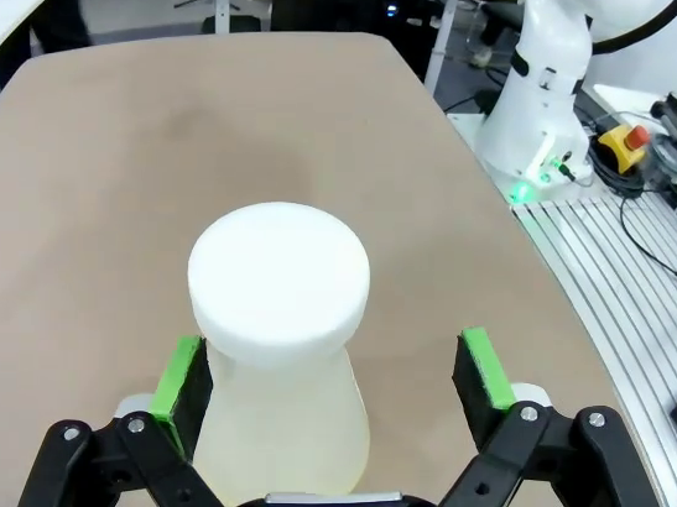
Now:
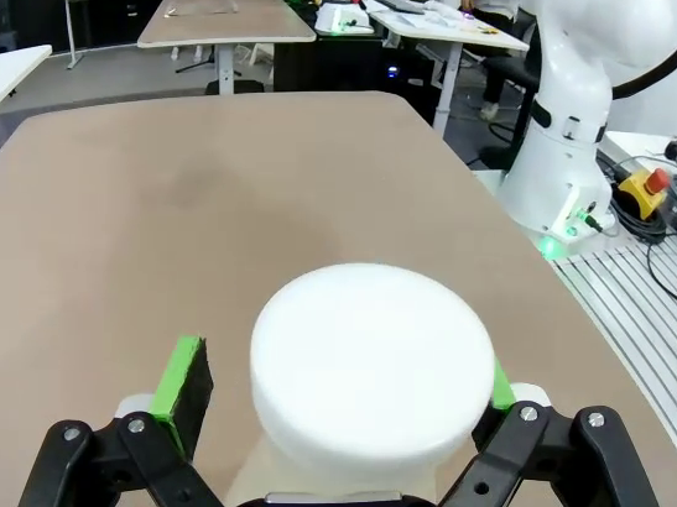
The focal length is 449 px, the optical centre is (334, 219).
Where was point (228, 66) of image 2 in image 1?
[224, 2]
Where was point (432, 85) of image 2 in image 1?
[431, 26]
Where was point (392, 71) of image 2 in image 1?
[392, 10]
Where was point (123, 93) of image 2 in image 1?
[121, 28]
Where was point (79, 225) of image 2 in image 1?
[76, 160]
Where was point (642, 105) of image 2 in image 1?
[640, 61]
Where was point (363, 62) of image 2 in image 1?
[360, 1]
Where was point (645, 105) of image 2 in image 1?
[642, 61]
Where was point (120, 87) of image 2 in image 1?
[118, 22]
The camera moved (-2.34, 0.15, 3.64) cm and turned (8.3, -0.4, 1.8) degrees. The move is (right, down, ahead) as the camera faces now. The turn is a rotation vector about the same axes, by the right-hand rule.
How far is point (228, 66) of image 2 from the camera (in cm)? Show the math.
Match in image 1: (224, 2)
Lens distortion: too large to triangulate
Estimated depth ≈ 139.4 cm
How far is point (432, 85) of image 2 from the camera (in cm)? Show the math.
Match in image 1: (431, 26)
Lens distortion: too large to triangulate
Estimated depth ≈ 239.1 cm
